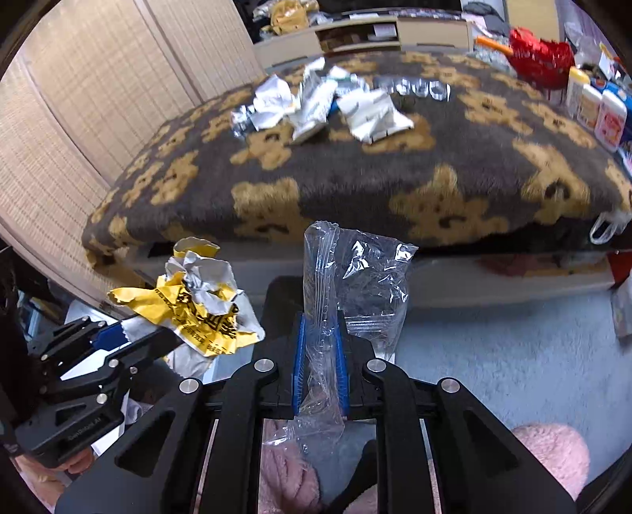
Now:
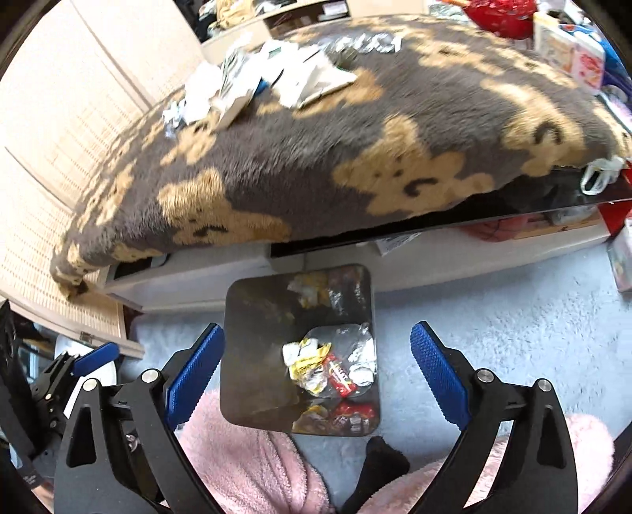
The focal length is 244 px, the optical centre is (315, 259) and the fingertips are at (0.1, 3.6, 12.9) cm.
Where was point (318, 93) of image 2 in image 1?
[384, 133]
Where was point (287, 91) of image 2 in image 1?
[359, 125]
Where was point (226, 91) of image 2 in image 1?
[299, 109]
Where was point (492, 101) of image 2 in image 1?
[517, 161]
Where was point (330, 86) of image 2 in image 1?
[393, 128]
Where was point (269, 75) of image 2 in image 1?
[343, 106]
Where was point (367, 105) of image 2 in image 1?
[422, 153]
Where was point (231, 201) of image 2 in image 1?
[301, 208]
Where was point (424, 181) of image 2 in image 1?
[456, 218]
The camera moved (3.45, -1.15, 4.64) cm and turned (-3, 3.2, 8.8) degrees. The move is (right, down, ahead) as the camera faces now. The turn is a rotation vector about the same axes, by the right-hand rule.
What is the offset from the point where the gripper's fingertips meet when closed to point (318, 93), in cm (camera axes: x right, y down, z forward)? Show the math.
Same point in image 1: (384, 133)
Lens distortion: too large to triangulate
Depth by eye ≈ 17.2 cm
Right of the camera ≈ 0.3 cm
Down from the camera ≈ -14.1 cm
Offset = (right, down, depth) - fingertips = (0.3, -14.1, 17.2) - (0.1, 3.6, 12.9) = (0.2, -17.7, 4.3) cm
If I closed now, would that point be between the fingertips? no
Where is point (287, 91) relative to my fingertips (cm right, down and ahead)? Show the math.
Same point in image 1: (359, 125)
Lens distortion: too large to triangulate
Depth by eye ≈ 19.9 cm
Right of the camera ≈ -2.8 cm
Down from the camera ≈ -16.8 cm
Offset = (right, down, depth) - fingertips = (-2.8, -16.8, 19.9) - (0.1, 3.6, 12.9) = (-2.9, -20.4, 7.0) cm
If I closed now, would that point be between the fingertips? no
